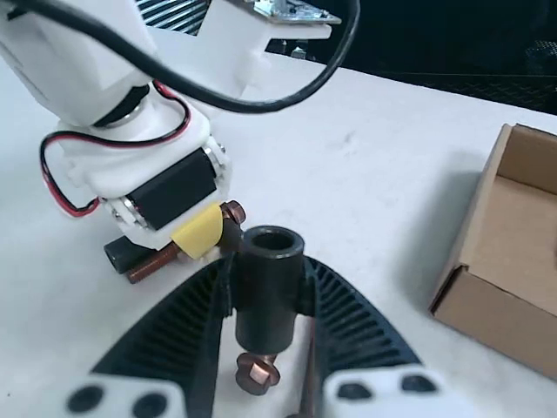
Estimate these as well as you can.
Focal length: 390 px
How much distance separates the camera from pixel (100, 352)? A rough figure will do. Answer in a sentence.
The depth is 0.19 m.

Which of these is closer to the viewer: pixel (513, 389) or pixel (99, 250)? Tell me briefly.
Pixel (513, 389), it seems.

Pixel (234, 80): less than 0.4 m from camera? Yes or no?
Yes.

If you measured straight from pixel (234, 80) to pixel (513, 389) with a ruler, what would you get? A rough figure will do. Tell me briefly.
Roughly 0.19 m.

